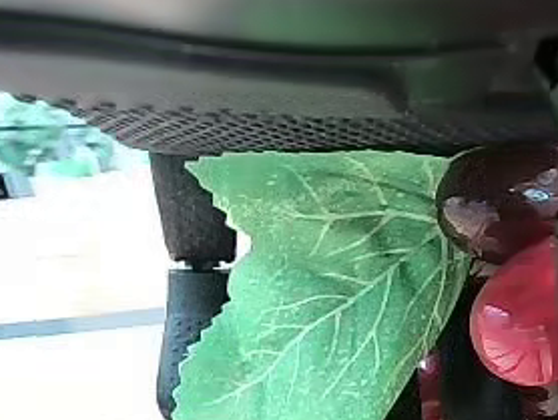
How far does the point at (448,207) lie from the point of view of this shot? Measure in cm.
Approx. 9.9 cm
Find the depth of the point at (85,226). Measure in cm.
Approx. 33.1 cm
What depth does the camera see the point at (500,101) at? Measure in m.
Approx. 0.062 m
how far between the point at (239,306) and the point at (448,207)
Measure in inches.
Approx. 1.6 in
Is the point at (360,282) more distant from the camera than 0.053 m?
Yes
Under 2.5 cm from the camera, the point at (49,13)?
No
